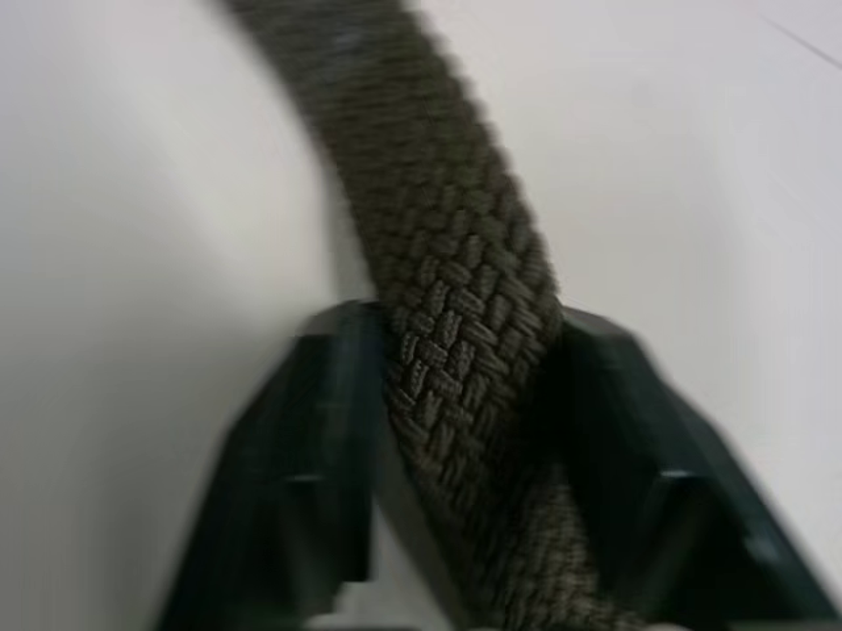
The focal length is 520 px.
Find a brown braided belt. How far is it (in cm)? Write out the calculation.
Location: (461, 270)
Endpoints: (390, 329), (549, 268)
Apparent size = √((549 − 390)² + (329 − 268)²) = 170 px
Actual size ≈ 2.6 cm
Distance from the camera = focal length × actual size ÷ apparent size = 520 × 2.6 ÷ 170 = 8.0 cm
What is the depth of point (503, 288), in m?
0.076
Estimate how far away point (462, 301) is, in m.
0.077
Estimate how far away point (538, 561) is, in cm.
7.7
